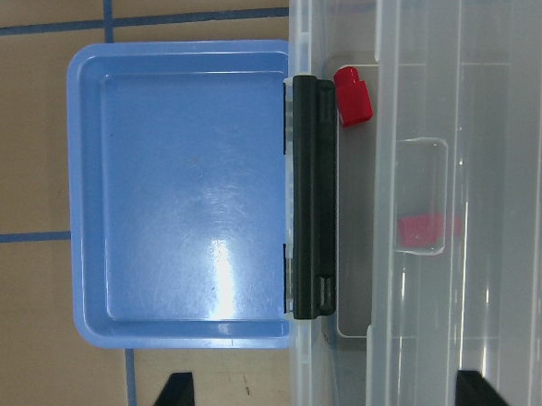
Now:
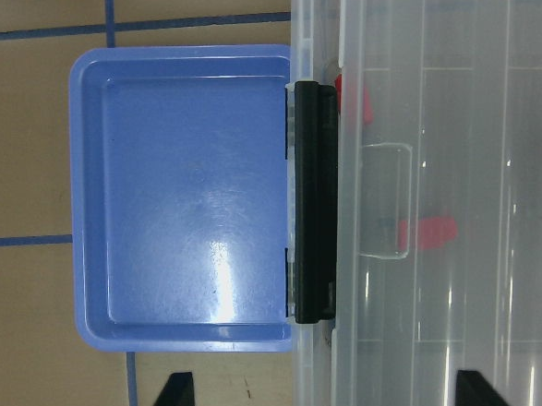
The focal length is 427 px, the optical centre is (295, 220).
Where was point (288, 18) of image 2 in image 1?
[287, 13]
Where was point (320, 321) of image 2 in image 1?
[319, 317]
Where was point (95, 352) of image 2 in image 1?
[94, 348]
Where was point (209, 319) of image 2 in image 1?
[208, 316]
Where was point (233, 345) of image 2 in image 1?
[231, 342]
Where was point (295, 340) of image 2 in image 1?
[294, 337]
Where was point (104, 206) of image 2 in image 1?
[103, 202]
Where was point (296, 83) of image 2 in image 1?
[295, 77]
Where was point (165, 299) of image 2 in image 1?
[164, 296]
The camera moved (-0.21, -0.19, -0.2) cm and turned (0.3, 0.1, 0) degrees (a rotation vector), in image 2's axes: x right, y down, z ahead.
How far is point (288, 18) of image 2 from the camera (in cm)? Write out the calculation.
Match in image 1: (287, 13)
Lens distortion: small
With the camera's turn undone = (287, 13) rotated by (-0.3, -0.1, 0) degrees = (286, 16)
Shift in x = 286 - 288 = -2 px, too small to triangulate
Depth by eye ≈ 48.7 cm
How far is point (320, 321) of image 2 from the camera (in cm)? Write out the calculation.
Match in image 1: (319, 317)
Lens distortion: small
With the camera's turn undone = (319, 317) rotated by (-0.3, -0.1, 0) degrees = (318, 319)
Shift in x = 318 - 320 = -2 px, too small to triangulate
Depth by eye ≈ 33.0 cm
